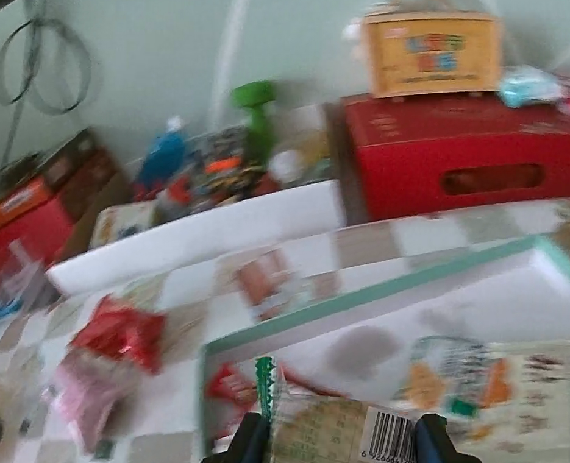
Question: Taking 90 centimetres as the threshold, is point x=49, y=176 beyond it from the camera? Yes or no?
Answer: No.

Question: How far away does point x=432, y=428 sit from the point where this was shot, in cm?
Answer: 9

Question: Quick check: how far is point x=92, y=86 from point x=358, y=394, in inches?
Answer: 28

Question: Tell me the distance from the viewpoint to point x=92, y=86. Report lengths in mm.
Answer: 618

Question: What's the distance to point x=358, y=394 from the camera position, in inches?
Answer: 9

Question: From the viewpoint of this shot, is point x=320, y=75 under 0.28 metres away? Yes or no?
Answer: No.

